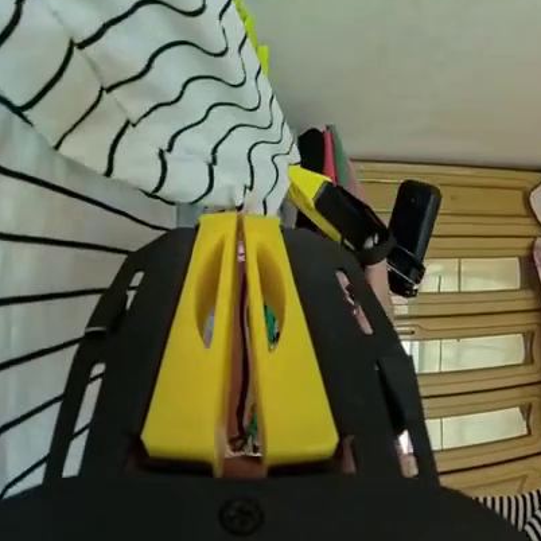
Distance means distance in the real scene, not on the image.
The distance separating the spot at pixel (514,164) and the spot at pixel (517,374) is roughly 147 centimeters.
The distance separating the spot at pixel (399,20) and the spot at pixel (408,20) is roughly 4 centimeters.
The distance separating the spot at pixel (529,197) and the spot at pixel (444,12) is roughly 165 centimeters.
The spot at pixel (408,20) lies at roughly 122 centimeters from the camera.
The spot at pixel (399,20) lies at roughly 123 centimeters from the camera.
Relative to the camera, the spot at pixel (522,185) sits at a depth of 231 centimeters.
